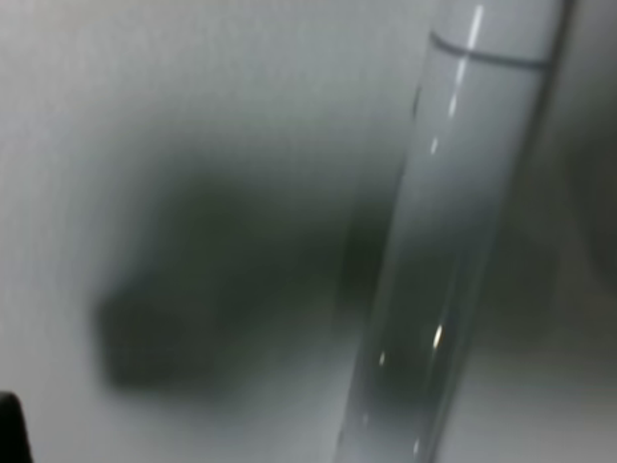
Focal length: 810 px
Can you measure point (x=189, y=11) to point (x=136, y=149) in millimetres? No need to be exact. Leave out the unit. 26
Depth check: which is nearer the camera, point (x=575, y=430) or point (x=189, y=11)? point (x=189, y=11)
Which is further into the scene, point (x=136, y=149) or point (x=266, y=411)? point (x=266, y=411)
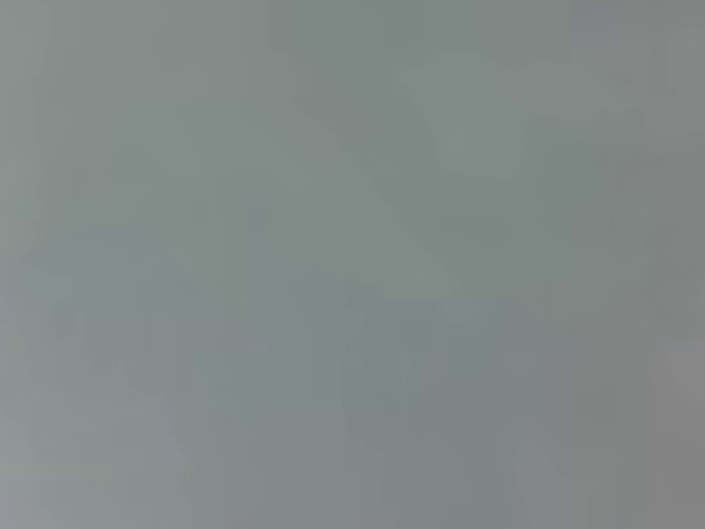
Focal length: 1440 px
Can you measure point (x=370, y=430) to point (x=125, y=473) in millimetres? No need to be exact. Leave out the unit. 64
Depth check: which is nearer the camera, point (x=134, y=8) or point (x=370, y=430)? point (x=370, y=430)
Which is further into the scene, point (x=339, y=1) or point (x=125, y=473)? point (x=339, y=1)
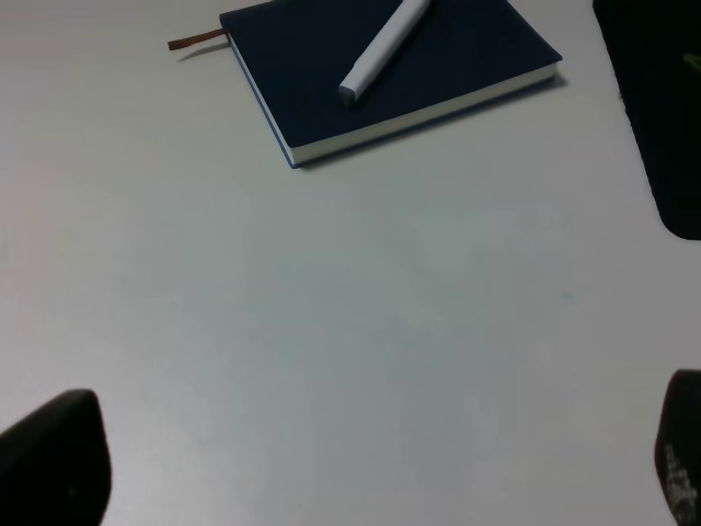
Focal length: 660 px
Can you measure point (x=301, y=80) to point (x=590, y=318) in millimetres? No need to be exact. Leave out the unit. 256
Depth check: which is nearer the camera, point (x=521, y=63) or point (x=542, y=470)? point (x=542, y=470)
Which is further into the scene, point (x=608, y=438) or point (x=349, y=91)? point (x=349, y=91)
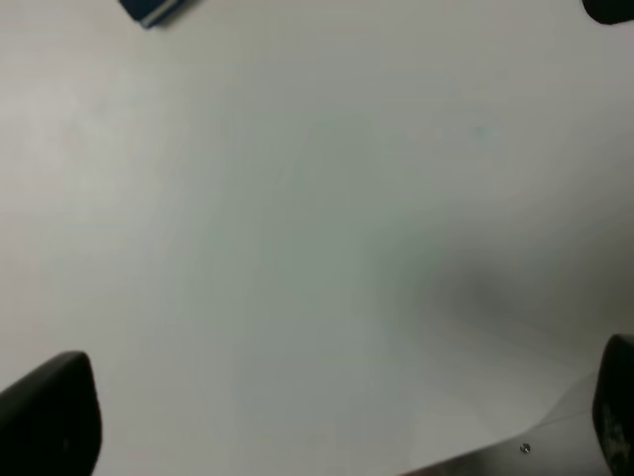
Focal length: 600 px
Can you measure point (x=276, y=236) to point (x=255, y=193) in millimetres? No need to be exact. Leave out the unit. 29
